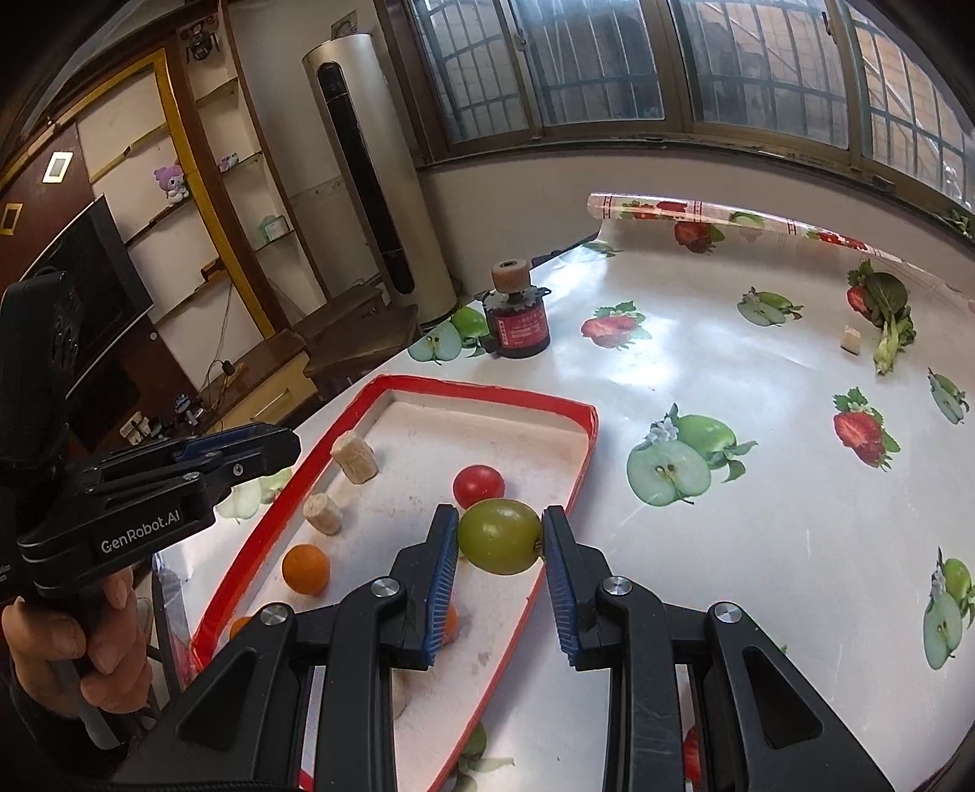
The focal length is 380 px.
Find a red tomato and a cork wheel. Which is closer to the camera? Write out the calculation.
Red tomato: at (479, 485), depth ≈ 23.0 cm
Cork wheel: at (511, 275), depth ≈ 31.0 cm
Depths: 23.0 < 31.0
Closer: red tomato
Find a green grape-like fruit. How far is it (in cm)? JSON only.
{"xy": [500, 537], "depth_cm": 11.4}
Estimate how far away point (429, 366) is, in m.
0.375
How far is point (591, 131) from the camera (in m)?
1.135
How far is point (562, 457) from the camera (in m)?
0.261
